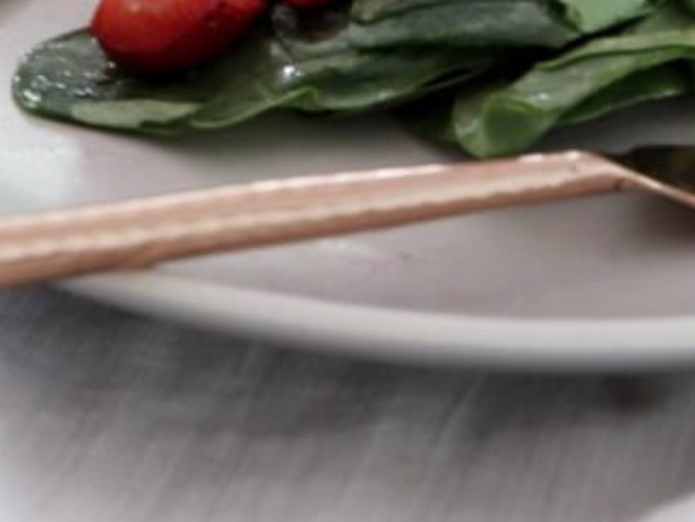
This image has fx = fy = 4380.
The maximum extent of the spinach leaf at column 234, row 80 is roughly 3 in.
Measured point to point, the spinach leaf at column 234, row 80 and the fork handle at column 221, row 221 are 3 in apart.
